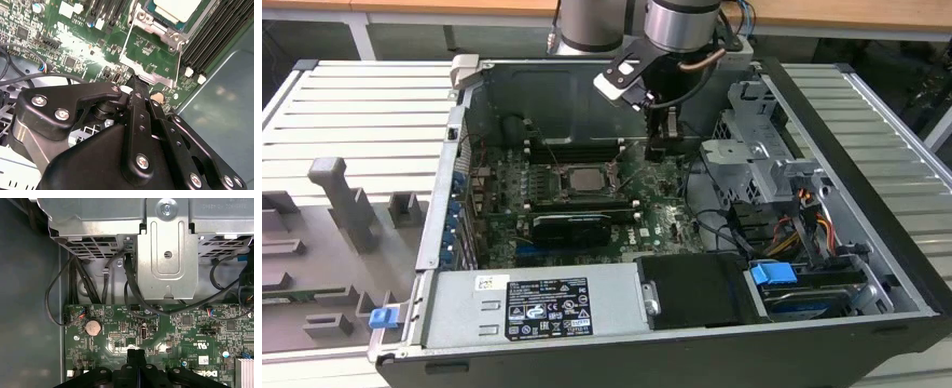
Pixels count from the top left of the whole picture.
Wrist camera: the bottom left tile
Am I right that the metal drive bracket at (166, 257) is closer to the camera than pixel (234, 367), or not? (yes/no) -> yes
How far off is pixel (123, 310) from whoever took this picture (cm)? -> It's about 20.8 centimeters away.
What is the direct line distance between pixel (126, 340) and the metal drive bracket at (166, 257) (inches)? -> It comes to 5.0 inches.
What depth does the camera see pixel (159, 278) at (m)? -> 0.125 meters, roughly.
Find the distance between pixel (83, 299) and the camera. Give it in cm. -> It's roughly 22.6 centimeters from the lens.
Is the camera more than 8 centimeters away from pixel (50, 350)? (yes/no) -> yes
